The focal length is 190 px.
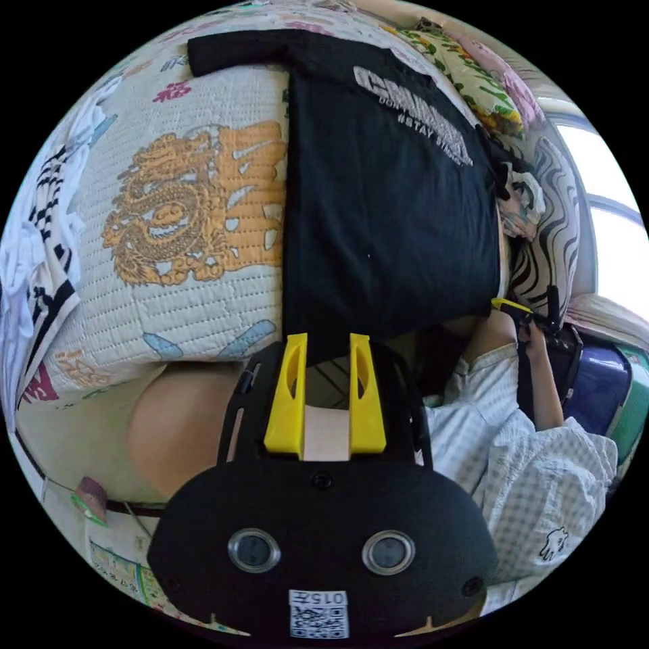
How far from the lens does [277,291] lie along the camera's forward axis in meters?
0.167

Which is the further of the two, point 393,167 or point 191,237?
point 393,167

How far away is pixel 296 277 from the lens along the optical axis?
0.173m

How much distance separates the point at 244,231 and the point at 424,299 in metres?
0.271

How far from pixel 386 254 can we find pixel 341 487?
0.234m

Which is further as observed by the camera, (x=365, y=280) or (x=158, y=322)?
(x=365, y=280)

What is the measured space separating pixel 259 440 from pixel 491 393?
451 millimetres

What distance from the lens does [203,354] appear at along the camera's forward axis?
145mm

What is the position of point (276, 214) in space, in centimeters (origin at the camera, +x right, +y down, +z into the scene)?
(-4.7, -10.5, 15.0)

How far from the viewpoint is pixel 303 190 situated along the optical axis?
0.155 metres

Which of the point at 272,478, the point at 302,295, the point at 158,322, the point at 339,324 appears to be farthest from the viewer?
the point at 339,324

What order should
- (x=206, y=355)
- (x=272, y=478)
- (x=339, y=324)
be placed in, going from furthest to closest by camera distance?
(x=339, y=324), (x=206, y=355), (x=272, y=478)

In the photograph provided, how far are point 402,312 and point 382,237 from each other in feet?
0.381

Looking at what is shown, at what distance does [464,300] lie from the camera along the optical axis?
1.121 ft

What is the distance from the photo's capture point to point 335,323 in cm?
22.1

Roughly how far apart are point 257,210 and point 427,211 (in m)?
0.243

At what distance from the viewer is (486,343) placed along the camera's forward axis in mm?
409

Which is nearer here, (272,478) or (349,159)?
(272,478)

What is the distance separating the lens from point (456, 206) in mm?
259

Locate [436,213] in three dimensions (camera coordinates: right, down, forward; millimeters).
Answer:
(173, -187, 240)

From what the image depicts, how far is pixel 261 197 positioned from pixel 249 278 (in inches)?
2.99

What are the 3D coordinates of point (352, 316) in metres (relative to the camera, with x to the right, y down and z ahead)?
(0.030, -0.017, 0.228)

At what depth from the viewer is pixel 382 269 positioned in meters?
0.223
